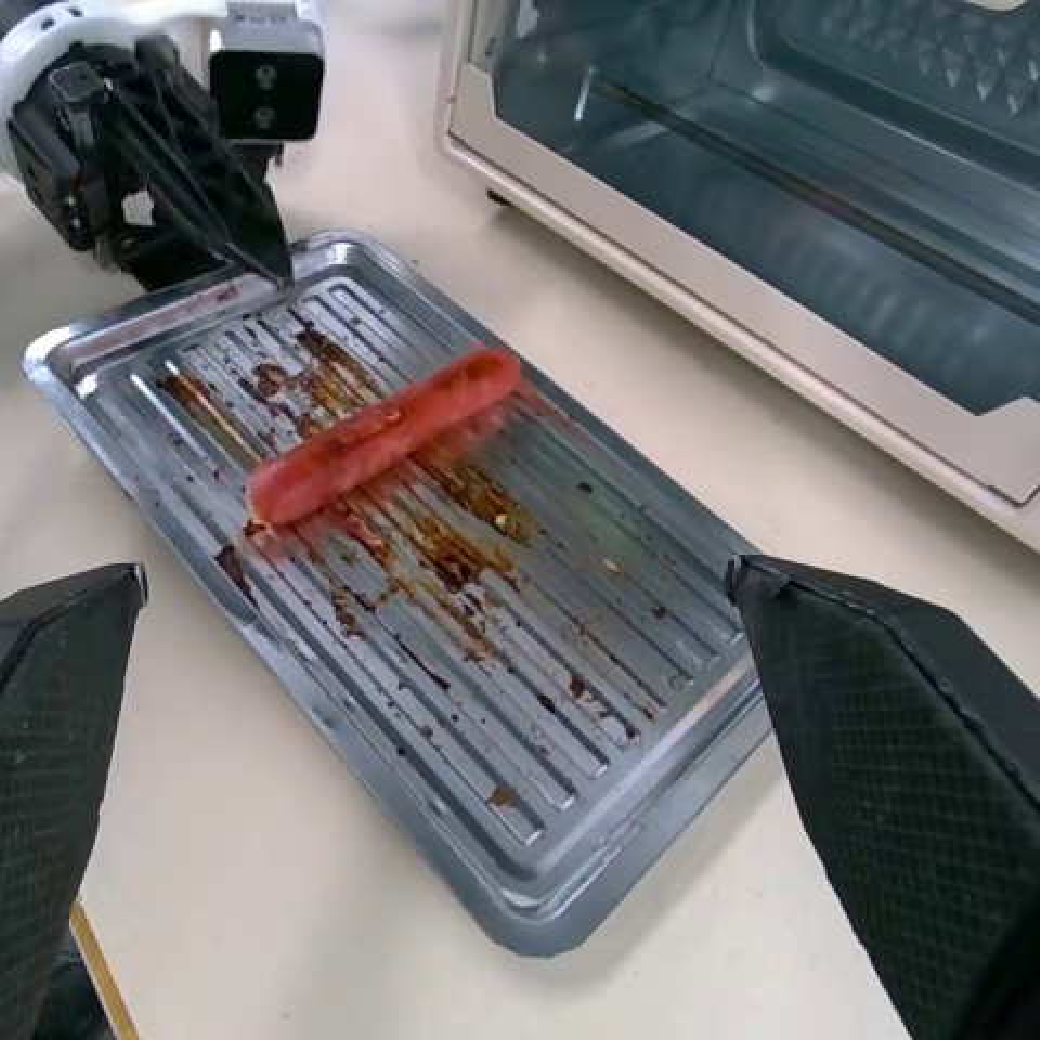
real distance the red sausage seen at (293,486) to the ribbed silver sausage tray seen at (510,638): 7.9 centimetres
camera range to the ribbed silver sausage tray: 25.5 centimetres
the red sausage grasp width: 2.0 centimetres
